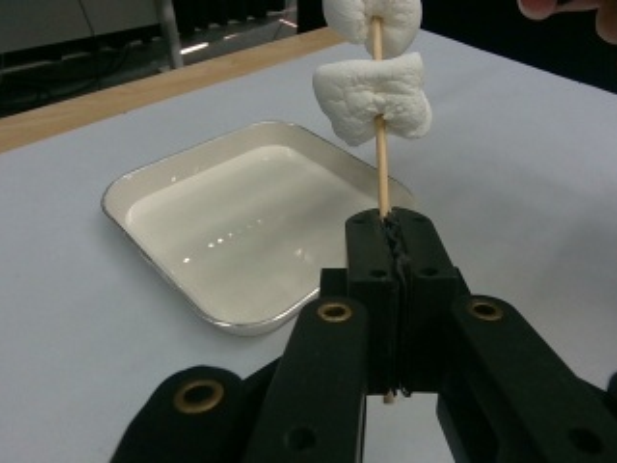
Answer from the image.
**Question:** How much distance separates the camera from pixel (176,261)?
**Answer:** around 246mm

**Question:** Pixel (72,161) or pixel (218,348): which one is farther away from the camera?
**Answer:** pixel (72,161)

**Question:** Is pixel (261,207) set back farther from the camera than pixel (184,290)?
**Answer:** yes

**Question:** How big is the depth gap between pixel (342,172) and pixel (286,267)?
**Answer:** around 58mm

